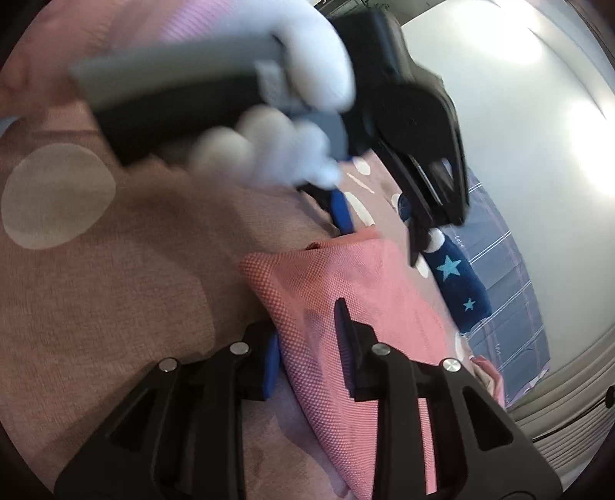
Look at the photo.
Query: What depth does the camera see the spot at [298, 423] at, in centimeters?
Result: 8.5 centimeters
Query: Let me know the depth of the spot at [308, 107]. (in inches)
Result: 3.0 inches
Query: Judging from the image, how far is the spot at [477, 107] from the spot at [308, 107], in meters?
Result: 1.622 meters
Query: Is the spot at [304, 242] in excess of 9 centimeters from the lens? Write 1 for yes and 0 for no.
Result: 1
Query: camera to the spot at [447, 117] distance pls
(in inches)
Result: 3.2 inches
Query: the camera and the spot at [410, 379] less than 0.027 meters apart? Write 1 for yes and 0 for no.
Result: 0
